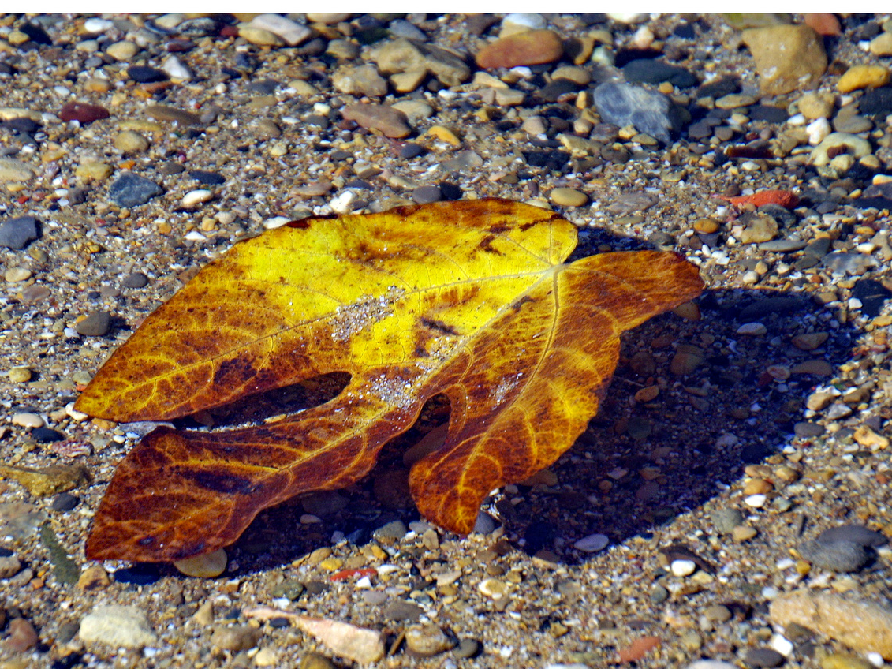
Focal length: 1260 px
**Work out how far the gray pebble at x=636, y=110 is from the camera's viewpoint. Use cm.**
42.2

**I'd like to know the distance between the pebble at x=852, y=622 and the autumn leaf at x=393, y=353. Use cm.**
12.4

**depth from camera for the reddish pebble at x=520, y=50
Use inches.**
17.6

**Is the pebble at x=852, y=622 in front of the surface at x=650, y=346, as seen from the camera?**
Yes.

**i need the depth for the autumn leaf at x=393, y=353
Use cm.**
30.7

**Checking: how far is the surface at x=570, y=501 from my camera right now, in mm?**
314

